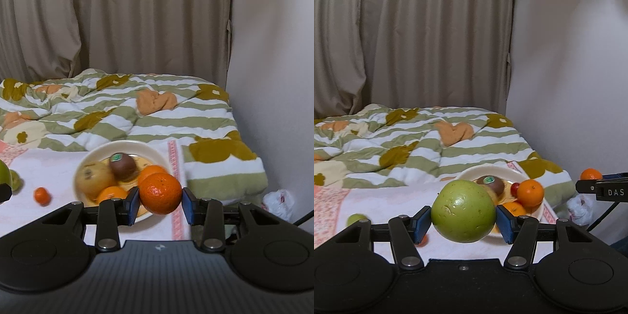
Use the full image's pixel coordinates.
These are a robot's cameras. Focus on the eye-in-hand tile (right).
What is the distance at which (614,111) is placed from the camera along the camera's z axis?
567 mm

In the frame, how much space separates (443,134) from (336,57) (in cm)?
96.9

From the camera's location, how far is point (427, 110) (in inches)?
48.23

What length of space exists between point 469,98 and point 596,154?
44.15 inches

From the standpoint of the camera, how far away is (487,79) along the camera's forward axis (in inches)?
55.90

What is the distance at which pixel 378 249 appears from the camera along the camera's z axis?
25.9cm

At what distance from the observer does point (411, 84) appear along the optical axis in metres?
1.278

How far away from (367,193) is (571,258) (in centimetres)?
43.1

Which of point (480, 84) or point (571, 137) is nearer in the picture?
point (571, 137)

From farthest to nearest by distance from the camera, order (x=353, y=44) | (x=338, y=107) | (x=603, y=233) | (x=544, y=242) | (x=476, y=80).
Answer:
(x=476, y=80)
(x=338, y=107)
(x=353, y=44)
(x=603, y=233)
(x=544, y=242)

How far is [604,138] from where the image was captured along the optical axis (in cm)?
64.2

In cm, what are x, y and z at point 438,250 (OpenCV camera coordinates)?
(-5.6, 16.4, 28.2)

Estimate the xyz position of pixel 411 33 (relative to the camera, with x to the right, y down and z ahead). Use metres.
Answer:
(-0.410, -0.893, 1.022)

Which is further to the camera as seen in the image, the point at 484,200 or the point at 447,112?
the point at 447,112

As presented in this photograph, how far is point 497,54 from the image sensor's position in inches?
50.24

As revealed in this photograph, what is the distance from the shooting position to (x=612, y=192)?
13.4 centimetres

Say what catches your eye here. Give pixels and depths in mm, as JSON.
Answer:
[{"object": "green apple", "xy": [463, 211], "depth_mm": 124}, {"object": "curtain", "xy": [391, 55], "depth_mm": 1080}]

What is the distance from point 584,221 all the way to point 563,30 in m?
0.993
